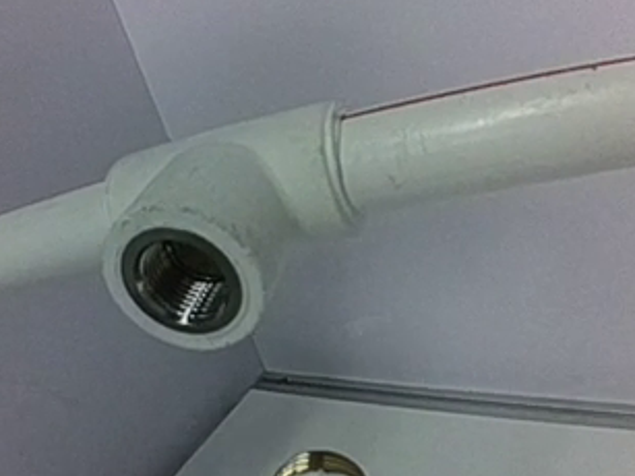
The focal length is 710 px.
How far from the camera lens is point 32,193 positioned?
0.608 metres

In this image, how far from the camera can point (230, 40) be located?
0.646m

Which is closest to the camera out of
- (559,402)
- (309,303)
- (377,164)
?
(377,164)

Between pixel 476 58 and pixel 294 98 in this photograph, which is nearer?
pixel 476 58

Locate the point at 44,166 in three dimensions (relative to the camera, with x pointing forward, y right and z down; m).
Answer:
(0.621, -0.249, -0.069)

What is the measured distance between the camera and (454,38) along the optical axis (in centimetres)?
53.8

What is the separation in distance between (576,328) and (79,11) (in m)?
0.555

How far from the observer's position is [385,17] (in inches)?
21.99

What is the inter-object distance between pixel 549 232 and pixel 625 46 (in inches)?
6.87

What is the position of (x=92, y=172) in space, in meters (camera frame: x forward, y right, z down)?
(0.665, -0.217, -0.066)

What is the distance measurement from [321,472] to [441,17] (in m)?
0.474

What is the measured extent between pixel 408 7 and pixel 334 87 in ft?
0.350

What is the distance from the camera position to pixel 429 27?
1.785 ft

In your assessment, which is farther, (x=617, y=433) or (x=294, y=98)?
(x=294, y=98)

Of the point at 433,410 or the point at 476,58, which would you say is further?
the point at 433,410

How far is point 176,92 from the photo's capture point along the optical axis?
0.711 meters

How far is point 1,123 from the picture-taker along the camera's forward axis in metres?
0.583

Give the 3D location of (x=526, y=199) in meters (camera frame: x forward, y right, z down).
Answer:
(0.575, 0.173, -0.034)

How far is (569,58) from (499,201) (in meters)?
0.141

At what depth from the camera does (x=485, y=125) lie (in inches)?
6.08

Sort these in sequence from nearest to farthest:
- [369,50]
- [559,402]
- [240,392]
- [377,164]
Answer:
[377,164], [369,50], [559,402], [240,392]

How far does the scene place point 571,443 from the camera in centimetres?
58.0

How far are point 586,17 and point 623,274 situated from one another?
21.4cm
